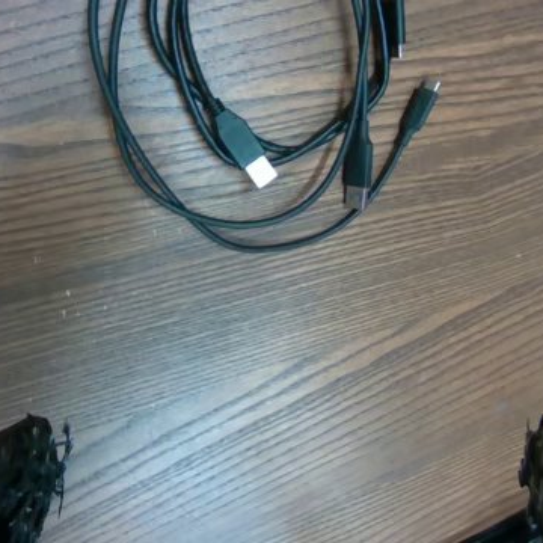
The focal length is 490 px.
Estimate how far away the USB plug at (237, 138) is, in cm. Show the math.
True size ≈ 4.1 cm
Endpoints: (220, 112), (267, 182)
Size in pixels = √((267 - 220)² + (182 - 112)²) = 84 px
Depth = focal length · true size / size in pixels = 490 · 4.1 / 84 = 23.9 cm
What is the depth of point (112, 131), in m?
0.24
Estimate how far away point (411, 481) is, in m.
0.36
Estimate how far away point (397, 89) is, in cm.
28.1
